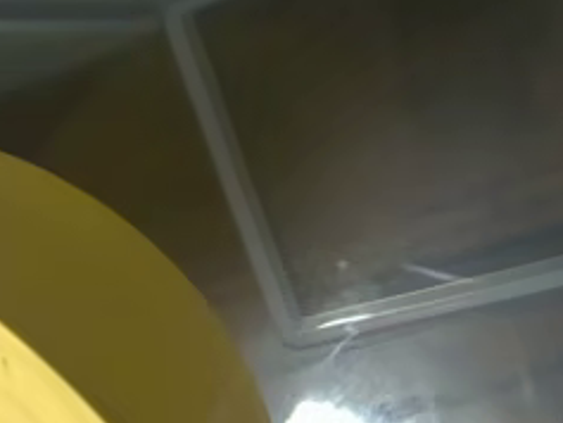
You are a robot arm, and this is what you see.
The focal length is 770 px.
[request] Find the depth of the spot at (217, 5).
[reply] 14.9 centimetres
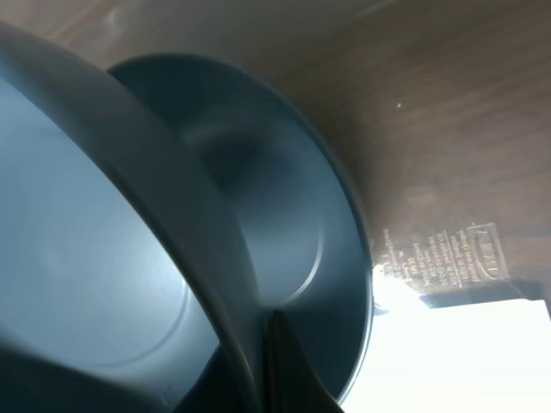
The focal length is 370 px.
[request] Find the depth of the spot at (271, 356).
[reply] 6.9 centimetres
